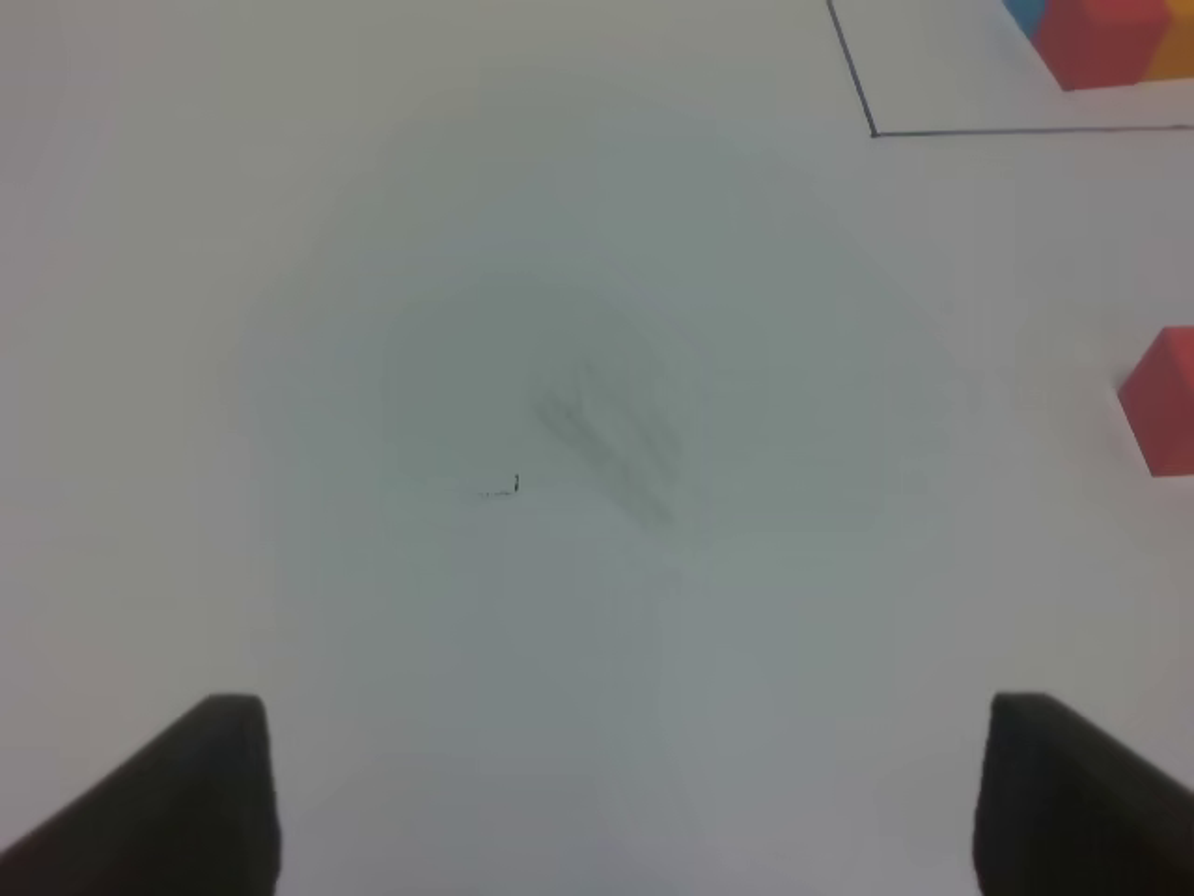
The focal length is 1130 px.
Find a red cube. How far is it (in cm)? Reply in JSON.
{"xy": [1159, 391], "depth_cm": 41.7}
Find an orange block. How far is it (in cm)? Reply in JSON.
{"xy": [1176, 55], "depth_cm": 53.2}
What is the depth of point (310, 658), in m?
0.361
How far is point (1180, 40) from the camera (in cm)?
52.4
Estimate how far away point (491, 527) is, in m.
0.390
